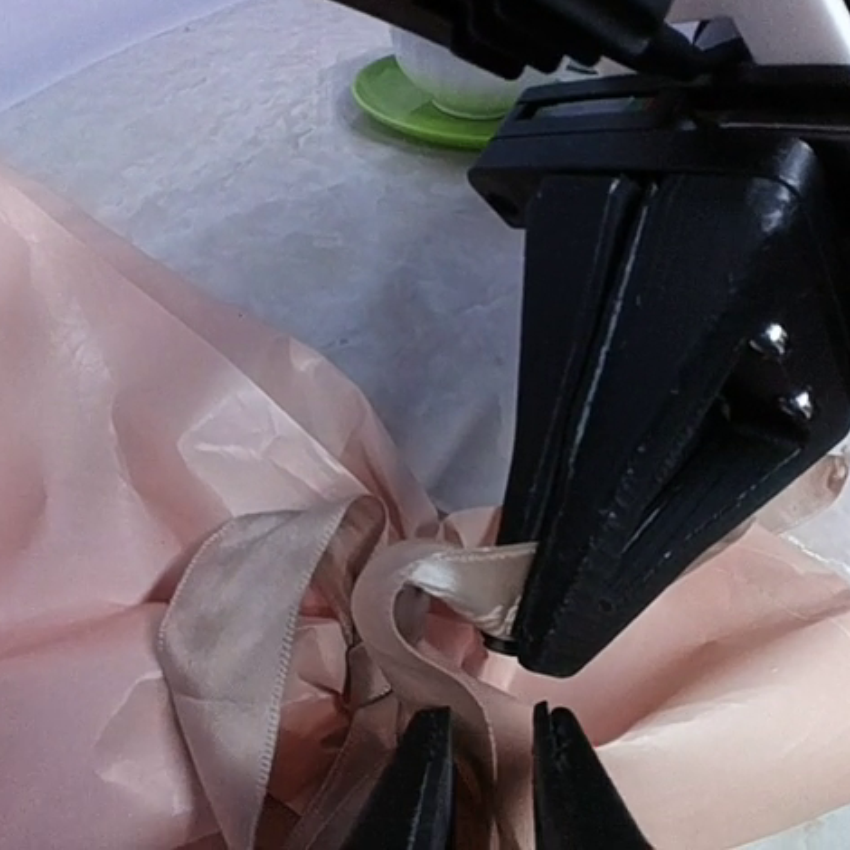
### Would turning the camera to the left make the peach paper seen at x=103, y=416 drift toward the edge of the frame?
no

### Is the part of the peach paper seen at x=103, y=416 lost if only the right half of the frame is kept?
yes

